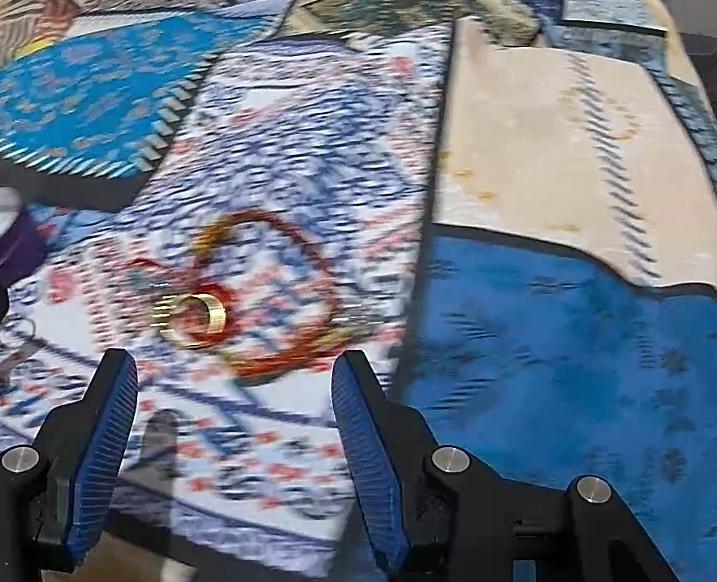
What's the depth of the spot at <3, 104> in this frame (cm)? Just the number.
28.3
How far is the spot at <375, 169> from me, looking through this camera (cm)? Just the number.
21.2
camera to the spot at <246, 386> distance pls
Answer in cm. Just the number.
14.6
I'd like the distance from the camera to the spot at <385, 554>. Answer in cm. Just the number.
7.5
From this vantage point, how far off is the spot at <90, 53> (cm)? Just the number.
33.6
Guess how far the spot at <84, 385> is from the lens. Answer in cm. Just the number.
14.1
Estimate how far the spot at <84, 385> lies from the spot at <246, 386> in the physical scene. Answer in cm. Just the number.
5.3
